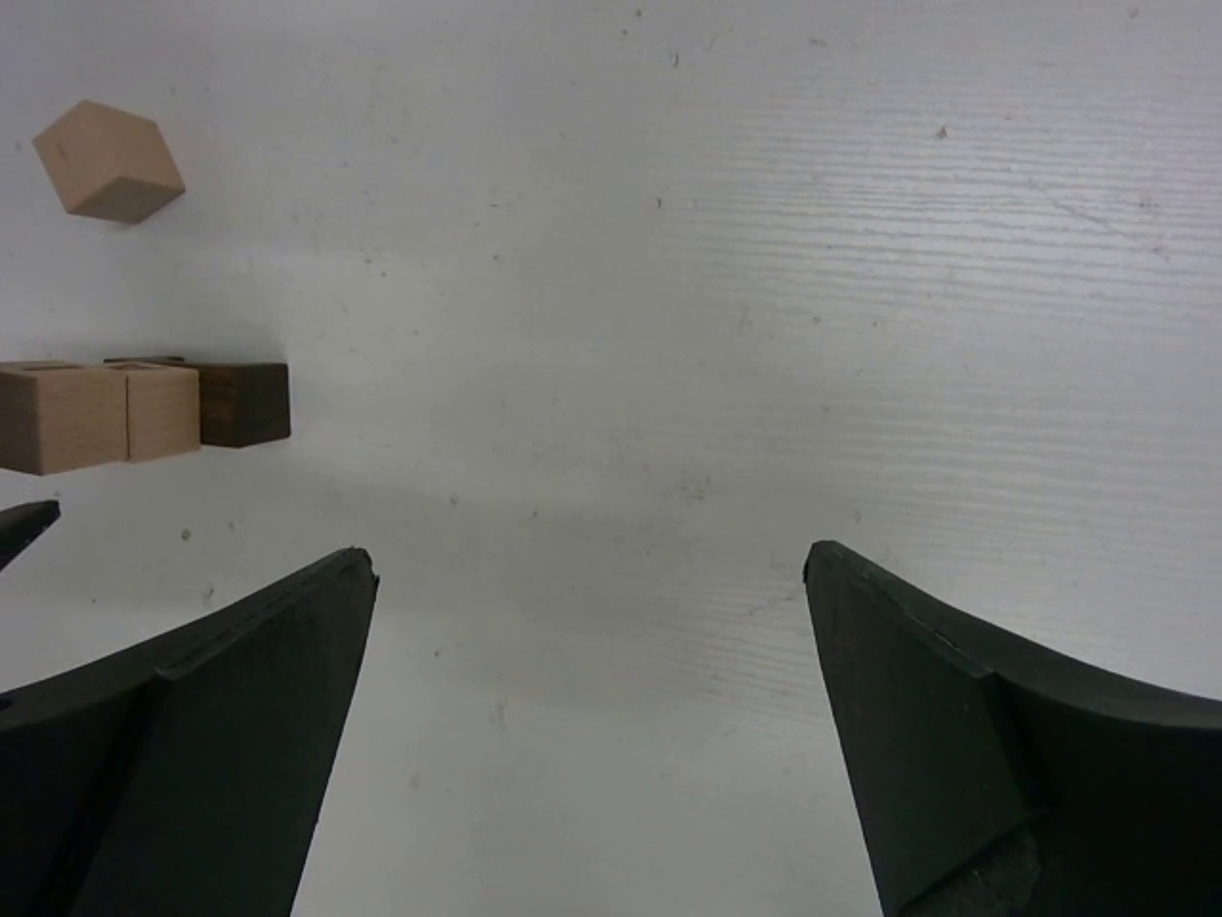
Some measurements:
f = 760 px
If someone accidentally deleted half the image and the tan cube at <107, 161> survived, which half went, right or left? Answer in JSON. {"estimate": "right"}
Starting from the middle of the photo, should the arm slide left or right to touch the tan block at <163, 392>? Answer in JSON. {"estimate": "left"}
